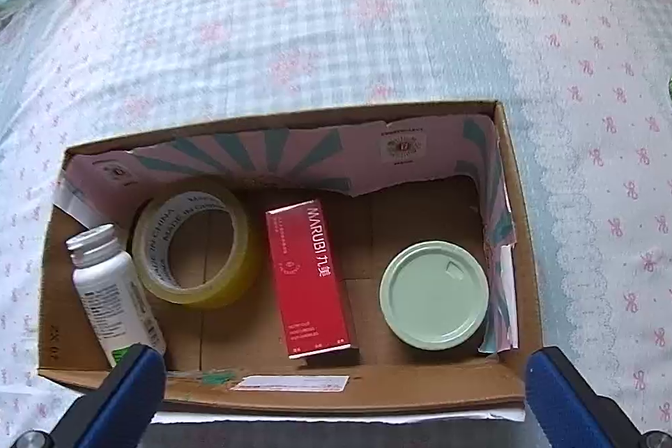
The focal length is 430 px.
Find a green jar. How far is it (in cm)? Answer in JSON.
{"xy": [435, 296], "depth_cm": 24.8}
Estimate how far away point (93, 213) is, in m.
0.289
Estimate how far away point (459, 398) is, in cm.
18.2
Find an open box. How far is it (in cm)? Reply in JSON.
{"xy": [521, 241], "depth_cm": 19.7}
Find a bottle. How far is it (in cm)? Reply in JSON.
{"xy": [112, 296], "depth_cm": 25.4}
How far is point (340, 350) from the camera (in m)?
0.256
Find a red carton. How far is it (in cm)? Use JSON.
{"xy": [311, 274], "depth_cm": 26.6}
